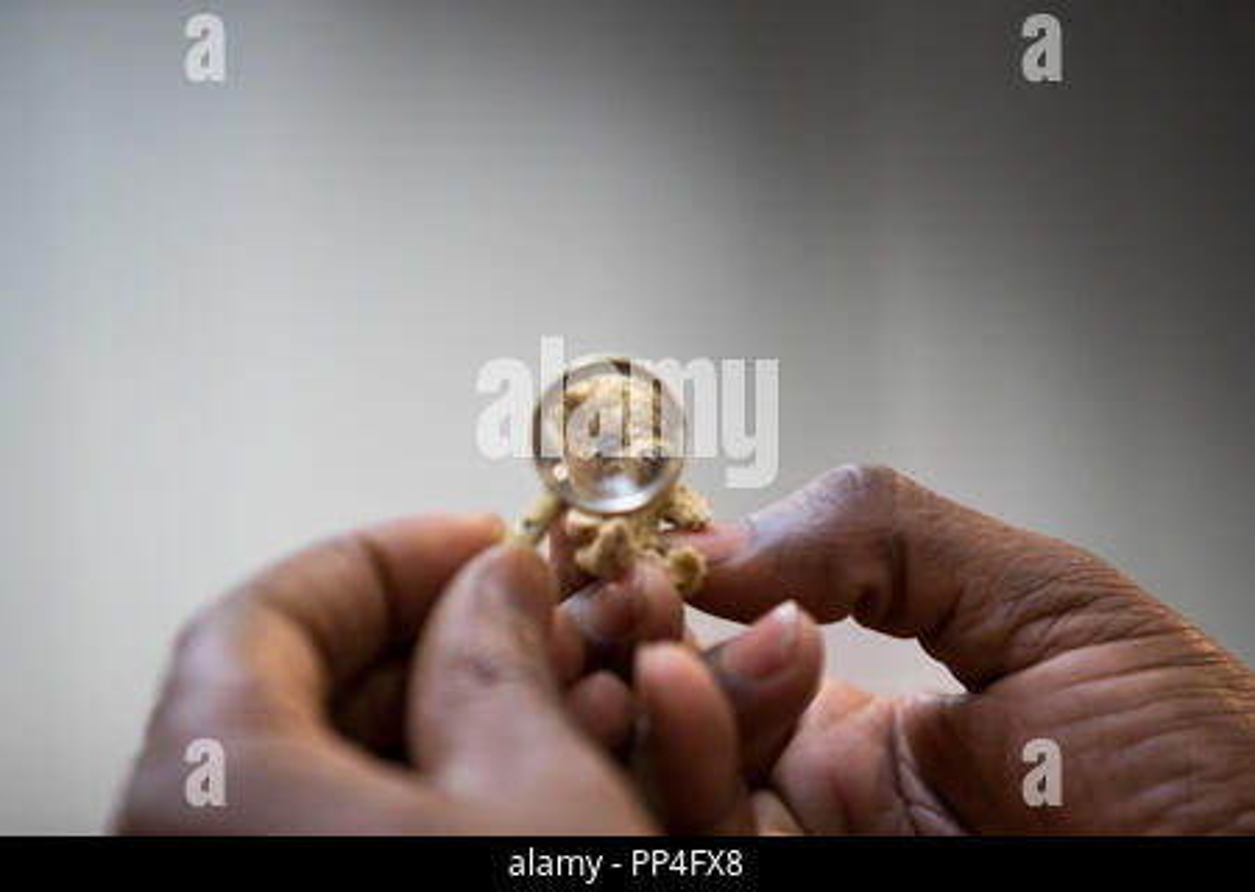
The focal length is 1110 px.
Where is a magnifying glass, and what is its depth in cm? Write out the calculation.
Position in the image: (603, 441)
Endpoints: (528, 542), (656, 374)
Span in pixels = √((656 - 528)² + (542 - 374)²) = 211 px
Actual span ≈ 2.9 cm
Distance from the camera = focal length · actual span / span in pixels = 1110 · 2.9 / 211 = 15.3 cm
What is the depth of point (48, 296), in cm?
22.2
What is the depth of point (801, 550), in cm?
16.0
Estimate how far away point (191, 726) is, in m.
0.106
